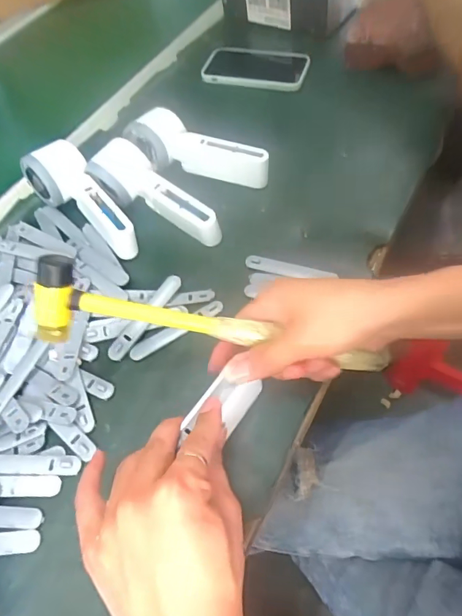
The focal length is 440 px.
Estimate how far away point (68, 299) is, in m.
0.315
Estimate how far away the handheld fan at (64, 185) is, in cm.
47.6
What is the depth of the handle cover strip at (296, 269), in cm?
44.6
